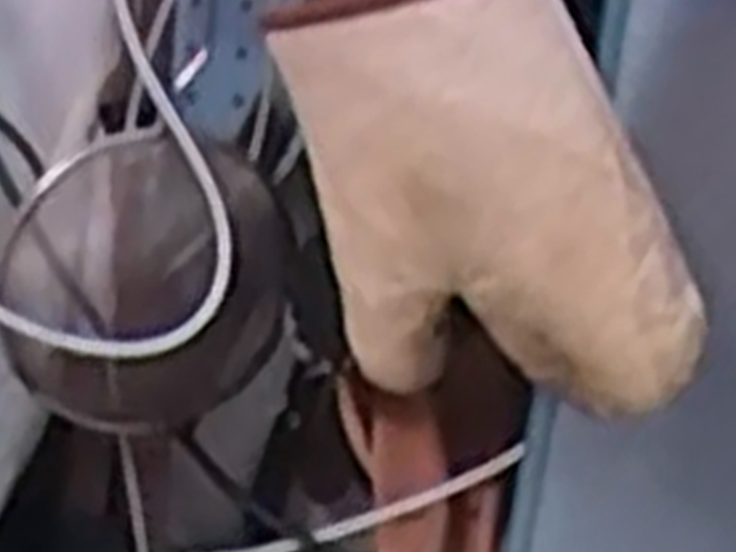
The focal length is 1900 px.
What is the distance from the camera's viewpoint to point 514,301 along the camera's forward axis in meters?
0.796

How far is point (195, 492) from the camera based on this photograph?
978 millimetres

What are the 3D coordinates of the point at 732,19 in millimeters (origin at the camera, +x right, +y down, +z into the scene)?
(160, -113, 826)

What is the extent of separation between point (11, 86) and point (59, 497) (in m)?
0.213

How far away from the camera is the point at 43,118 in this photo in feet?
3.242

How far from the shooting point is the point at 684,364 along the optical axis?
0.776 metres

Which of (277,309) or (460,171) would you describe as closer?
(460,171)

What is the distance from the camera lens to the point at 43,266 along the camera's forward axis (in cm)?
92.1

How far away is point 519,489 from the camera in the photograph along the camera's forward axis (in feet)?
2.950

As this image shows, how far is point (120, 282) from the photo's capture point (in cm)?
91.4

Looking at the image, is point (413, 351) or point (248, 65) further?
point (248, 65)

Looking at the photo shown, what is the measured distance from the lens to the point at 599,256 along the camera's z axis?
769 mm

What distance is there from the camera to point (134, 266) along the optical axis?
90.7 centimetres

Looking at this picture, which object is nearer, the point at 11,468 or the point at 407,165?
the point at 407,165

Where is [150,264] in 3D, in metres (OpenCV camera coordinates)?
(-0.102, -0.006, 0.898)

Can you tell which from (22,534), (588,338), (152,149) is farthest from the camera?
(22,534)

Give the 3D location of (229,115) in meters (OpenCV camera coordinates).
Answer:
(-0.073, -0.085, 1.002)

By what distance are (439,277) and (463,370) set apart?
102 millimetres

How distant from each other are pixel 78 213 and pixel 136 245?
0.043 m

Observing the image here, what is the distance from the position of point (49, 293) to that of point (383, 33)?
22.9cm

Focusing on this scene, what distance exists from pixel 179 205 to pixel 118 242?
51 mm

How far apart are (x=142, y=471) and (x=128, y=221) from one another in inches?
5.48

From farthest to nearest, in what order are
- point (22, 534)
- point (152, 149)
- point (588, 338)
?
point (22, 534)
point (152, 149)
point (588, 338)
